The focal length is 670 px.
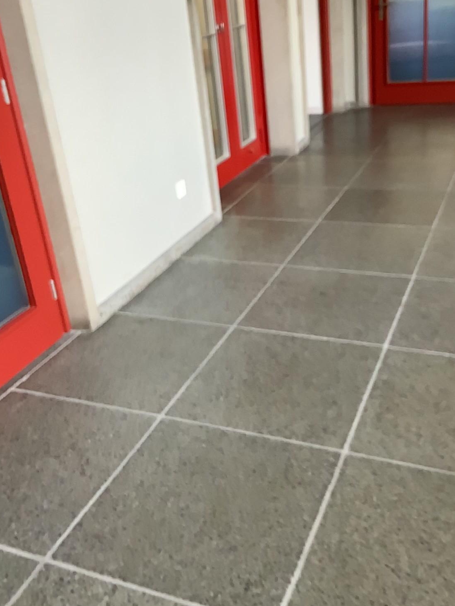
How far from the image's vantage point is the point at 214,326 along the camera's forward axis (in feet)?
10.1

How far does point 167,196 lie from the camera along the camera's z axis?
374 centimetres

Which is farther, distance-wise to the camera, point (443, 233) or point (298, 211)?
point (298, 211)

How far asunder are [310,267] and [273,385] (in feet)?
3.54

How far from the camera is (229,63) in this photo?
4.84 meters

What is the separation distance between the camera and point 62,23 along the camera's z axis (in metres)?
2.77

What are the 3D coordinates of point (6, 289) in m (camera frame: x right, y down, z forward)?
(-0.89, -0.06, 2.72)

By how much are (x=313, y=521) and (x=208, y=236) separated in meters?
2.38

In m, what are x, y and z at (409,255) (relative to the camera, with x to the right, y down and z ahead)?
(0.98, -0.26, 3.53)

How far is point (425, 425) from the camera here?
2297mm

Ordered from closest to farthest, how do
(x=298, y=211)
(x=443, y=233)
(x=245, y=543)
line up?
(x=245, y=543) < (x=443, y=233) < (x=298, y=211)

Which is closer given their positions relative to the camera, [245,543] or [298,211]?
[245,543]

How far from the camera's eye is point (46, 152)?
2.79 meters

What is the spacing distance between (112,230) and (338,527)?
188cm

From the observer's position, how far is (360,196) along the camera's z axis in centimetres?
444

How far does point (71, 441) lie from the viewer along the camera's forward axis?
2421mm

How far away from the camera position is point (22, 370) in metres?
2.85

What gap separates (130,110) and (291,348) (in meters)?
1.47

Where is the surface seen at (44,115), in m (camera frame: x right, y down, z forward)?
(-0.76, -0.77, 2.73)

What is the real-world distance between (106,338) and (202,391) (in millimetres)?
677

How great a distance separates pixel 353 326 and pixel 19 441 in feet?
4.75

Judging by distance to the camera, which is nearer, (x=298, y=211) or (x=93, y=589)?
(x=93, y=589)

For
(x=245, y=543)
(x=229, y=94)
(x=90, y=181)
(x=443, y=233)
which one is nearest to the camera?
(x=245, y=543)
